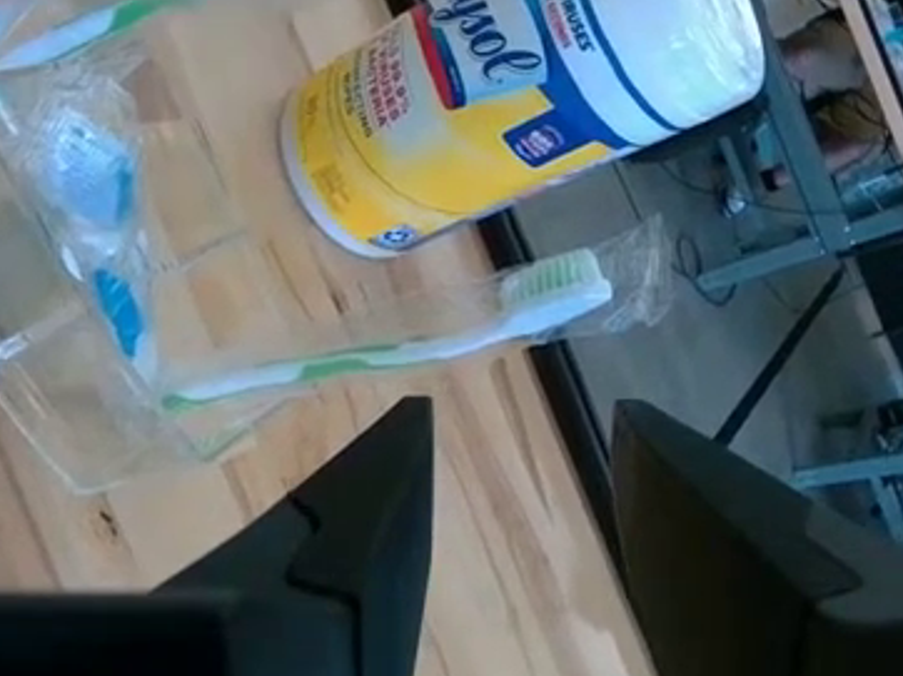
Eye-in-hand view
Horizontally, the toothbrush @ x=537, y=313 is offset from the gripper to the right.
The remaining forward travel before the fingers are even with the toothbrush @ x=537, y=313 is 86 millimetres.
